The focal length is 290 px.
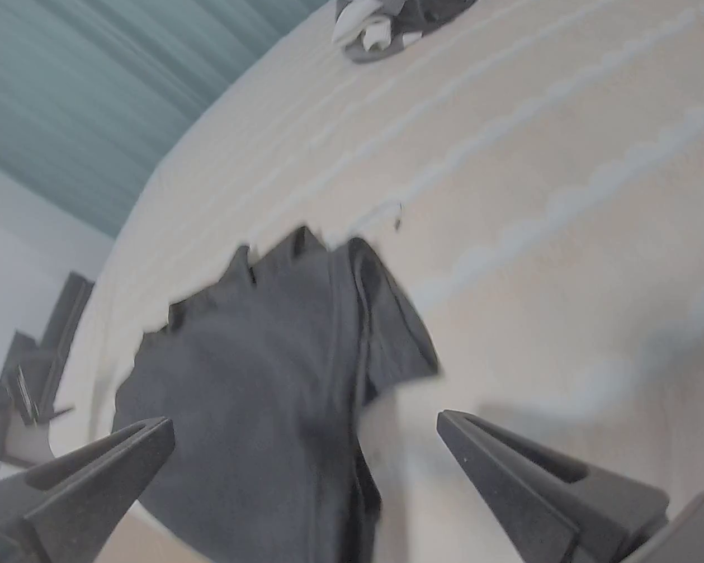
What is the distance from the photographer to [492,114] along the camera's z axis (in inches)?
7.10

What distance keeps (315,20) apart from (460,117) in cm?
92.3

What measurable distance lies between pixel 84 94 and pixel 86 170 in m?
0.632

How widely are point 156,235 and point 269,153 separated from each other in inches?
15.24

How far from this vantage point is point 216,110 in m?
0.934

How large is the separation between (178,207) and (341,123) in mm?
436

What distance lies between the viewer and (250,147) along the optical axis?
1.417ft

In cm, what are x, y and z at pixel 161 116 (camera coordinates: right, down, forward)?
(-112.3, -102.1, 136.9)

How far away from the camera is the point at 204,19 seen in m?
0.999

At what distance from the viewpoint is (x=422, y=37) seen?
0.285 metres

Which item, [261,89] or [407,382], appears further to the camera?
[261,89]

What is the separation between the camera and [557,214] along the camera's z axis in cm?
13.1

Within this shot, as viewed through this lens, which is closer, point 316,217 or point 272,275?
point 272,275

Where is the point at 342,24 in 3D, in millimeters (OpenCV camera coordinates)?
(2, -326, 295)

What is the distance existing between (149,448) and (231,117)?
80.9cm

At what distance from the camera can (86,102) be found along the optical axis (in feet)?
3.676

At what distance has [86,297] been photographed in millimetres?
1760

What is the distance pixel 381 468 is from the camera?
125 millimetres

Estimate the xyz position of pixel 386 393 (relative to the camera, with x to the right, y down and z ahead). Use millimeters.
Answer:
(18, 56, 142)

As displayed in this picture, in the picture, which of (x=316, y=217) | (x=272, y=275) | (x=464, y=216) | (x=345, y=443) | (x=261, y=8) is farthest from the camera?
(x=261, y=8)

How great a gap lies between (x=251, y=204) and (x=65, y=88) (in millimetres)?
2023

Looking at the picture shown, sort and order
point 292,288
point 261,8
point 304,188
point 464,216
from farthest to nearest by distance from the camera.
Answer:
1. point 261,8
2. point 304,188
3. point 292,288
4. point 464,216

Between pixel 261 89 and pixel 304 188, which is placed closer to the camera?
pixel 304 188
